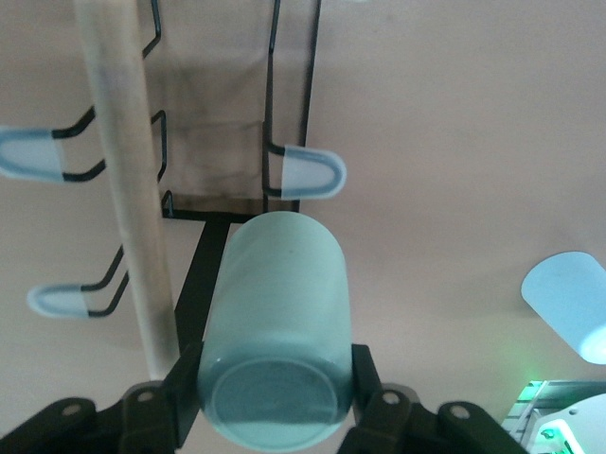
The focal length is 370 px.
- When you look at this picture and think about how far things are from the camera, which would you say is nearer, the blue-tipped peg near <308, 170> or the surface at <42, 23>?
- The blue-tipped peg near <308, 170>.
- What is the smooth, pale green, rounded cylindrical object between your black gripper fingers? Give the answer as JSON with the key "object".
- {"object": "cup"}
- How far is the pale mint green cup near <274, 323> from me, looking through this camera, in inches?
- 4.8 inches.
- Find the depth of the rod near <124, 190>. (in inches)
- 4.2 inches.
- how far apart the pale mint green cup near <274, 323> and the rod near <124, 190>
(in inches)
- 2.4 inches.
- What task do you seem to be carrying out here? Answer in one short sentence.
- I seem to be hanging a cup on a rack or taking one off it.
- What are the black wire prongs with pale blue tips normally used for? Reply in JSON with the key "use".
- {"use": "holding or hanging items such as cups"}
